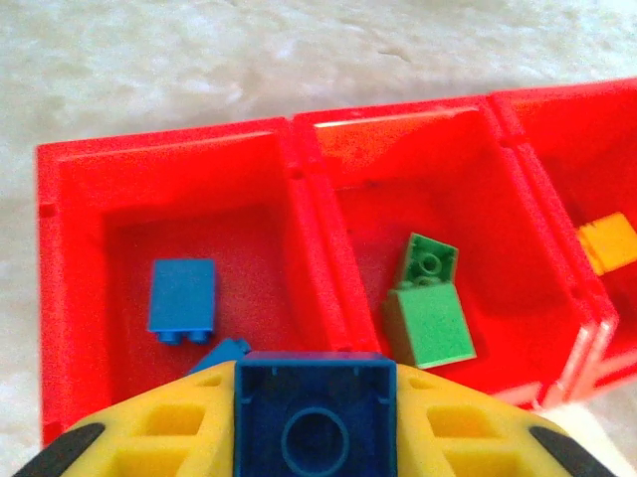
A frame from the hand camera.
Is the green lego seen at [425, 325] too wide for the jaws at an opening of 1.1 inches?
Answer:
Yes
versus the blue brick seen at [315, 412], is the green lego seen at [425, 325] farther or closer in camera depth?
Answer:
farther
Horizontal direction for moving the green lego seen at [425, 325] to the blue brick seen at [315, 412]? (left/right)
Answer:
left
